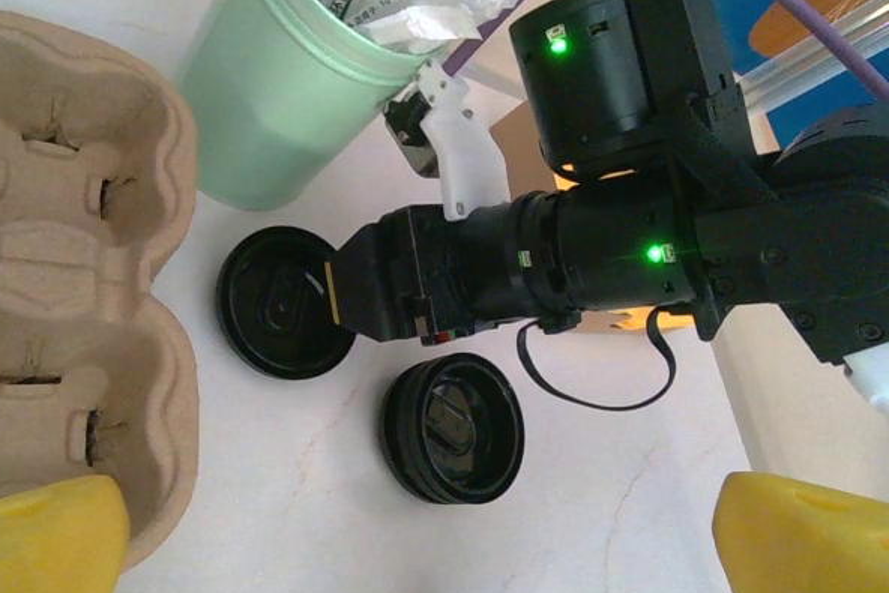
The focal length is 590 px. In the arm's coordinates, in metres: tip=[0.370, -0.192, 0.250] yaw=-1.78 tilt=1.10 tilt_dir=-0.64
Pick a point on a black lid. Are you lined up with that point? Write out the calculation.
Black lid: at (274, 302)
Where the gripper would land, going straight down: (149, 558)
Error right in the image ≈ 0.066 m
Error up in the image ≈ 0.144 m
Image right, in the arm's axes = (cos(yaw), sin(yaw)) = (cos(-1.78), sin(-1.78)) = (-0.208, -0.978)
Image up, in the arm's axes = (-sin(yaw), cos(yaw)) = (0.978, -0.208)
Move = error right · image right + error up · image up = 0.066 · (-0.208, -0.978) + 0.144 · (0.978, -0.208) = (0.127, -0.095) m
Goal = tip + move = (0.370, -0.192) + (0.127, -0.095) = (0.497, -0.287) m
Length of the move = √(0.127² + (-0.095)²) = 0.159 m
Lined up (within 0.02 m)? 0.159 ≥ 0.02, so no
